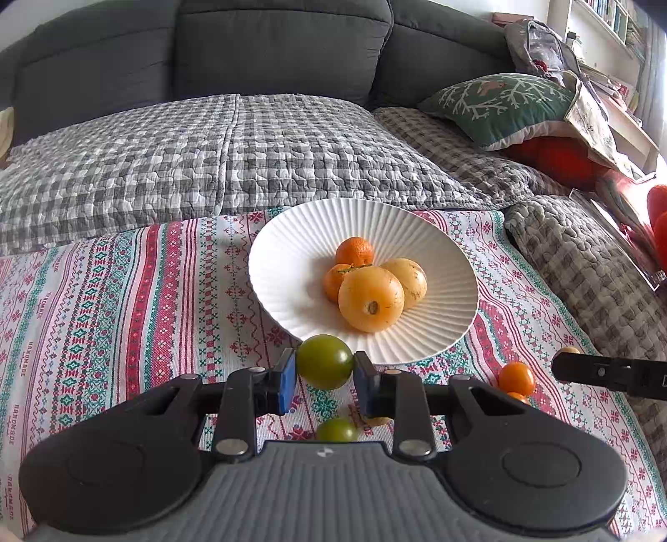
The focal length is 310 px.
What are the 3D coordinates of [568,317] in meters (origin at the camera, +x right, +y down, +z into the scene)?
(0.300, 0.040, 0.293)

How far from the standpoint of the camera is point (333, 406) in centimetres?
21.8

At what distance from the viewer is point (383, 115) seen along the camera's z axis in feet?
2.398

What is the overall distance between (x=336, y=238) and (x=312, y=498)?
29.5cm

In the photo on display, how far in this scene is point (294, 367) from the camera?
13.4 centimetres

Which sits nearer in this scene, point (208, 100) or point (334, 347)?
point (334, 347)

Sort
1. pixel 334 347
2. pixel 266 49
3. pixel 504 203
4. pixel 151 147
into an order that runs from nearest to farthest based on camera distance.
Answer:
pixel 334 347 → pixel 151 147 → pixel 504 203 → pixel 266 49

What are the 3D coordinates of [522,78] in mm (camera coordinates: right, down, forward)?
(428, -449, 456)

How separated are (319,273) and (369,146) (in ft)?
0.834

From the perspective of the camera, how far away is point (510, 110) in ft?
1.421

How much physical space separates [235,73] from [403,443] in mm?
856

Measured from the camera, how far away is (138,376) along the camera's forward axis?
20.5 centimetres

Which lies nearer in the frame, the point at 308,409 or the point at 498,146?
the point at 308,409

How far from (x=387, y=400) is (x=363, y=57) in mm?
876

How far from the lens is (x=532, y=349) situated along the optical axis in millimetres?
266

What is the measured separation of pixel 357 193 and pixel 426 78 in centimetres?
63.2

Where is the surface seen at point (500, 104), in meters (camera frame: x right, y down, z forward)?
(0.335, -0.344, 0.446)

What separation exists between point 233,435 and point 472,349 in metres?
0.251

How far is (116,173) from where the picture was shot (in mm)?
321

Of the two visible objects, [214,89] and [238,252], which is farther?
[214,89]

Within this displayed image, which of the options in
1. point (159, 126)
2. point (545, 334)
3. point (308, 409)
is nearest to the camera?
point (308, 409)

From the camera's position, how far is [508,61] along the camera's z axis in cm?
68.7

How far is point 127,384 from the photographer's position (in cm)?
20.0
